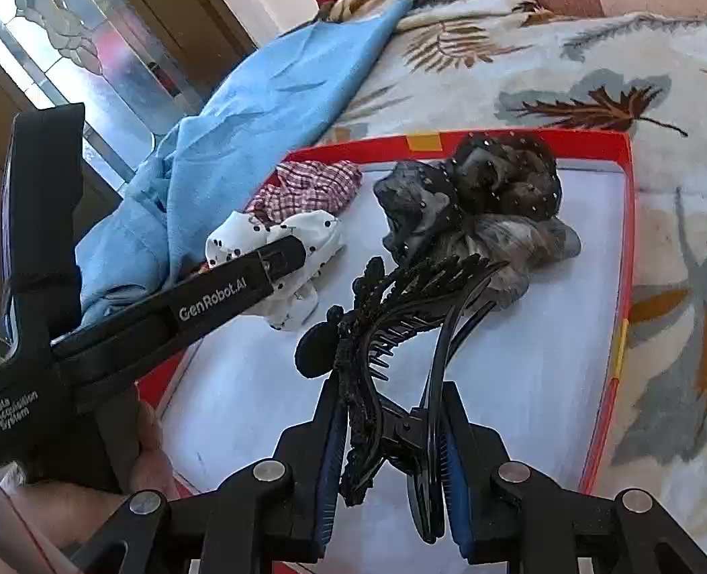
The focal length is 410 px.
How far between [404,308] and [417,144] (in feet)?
0.582

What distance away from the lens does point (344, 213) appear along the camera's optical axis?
284mm

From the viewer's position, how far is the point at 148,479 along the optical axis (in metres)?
0.133

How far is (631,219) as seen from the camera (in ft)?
0.512

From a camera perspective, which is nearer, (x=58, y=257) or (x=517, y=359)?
(x=58, y=257)

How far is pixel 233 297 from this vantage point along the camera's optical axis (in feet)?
0.458

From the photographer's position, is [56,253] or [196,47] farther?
[196,47]

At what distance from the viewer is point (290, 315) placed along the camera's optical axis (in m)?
0.232

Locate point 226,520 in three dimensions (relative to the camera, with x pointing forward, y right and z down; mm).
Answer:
(64, -24, 42)

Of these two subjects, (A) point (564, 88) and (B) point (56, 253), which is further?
(A) point (564, 88)

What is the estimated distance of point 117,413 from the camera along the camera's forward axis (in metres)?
0.117

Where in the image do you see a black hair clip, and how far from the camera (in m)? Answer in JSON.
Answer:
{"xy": [387, 332], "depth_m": 0.129}

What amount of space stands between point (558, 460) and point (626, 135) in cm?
17.5

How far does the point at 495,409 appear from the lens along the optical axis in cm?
16.1

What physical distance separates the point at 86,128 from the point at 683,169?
1.097 meters

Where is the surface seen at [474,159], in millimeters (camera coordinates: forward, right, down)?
(184, 57, -61)

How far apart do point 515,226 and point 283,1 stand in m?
1.176

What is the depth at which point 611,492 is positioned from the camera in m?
0.120
